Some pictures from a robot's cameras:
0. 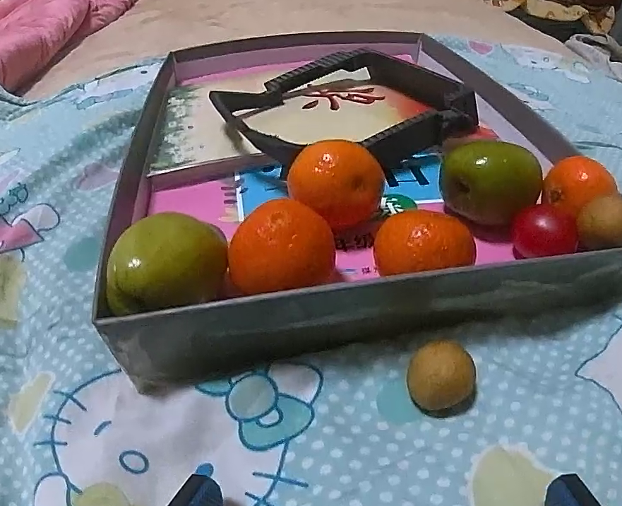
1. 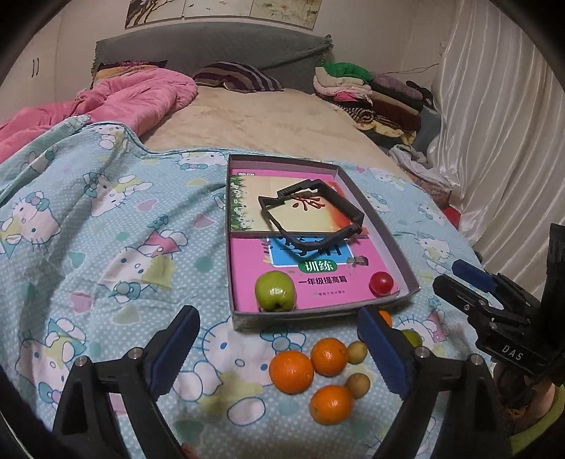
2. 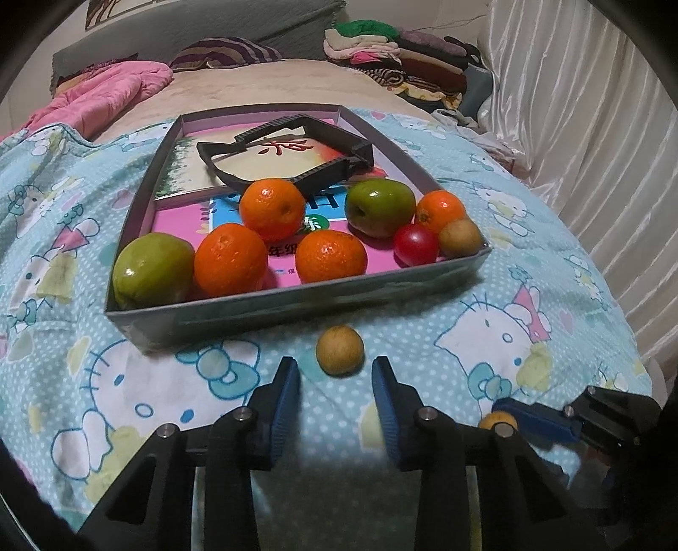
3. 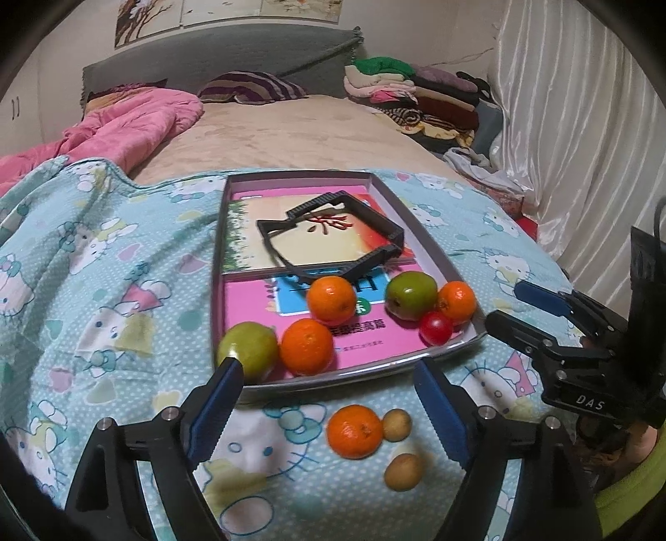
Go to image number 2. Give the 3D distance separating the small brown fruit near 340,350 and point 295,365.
2 cm or so.
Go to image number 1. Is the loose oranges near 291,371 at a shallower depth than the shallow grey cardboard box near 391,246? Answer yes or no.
Yes
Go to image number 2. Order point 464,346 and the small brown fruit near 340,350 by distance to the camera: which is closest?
The small brown fruit near 340,350 sits closer.
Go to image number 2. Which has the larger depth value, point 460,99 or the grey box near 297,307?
Point 460,99 is farther.
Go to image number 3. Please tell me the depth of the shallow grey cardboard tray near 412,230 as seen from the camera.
The depth is 30 cm.
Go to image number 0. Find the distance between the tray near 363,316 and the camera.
14 cm.
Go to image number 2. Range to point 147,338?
10 cm from the camera.
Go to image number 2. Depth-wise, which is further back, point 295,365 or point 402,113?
That would be point 402,113.
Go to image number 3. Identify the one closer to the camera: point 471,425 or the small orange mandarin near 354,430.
Point 471,425 sits closer.
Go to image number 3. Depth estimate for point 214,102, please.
Depth: 102 cm.
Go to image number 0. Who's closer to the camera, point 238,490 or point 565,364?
Point 238,490, by the look of it.
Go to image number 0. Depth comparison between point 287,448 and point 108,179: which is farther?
Point 108,179, by depth.
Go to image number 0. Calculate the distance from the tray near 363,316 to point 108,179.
roughly 18 cm
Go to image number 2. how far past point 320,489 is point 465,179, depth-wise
That's about 19 cm.
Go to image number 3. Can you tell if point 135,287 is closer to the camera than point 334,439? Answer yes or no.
No
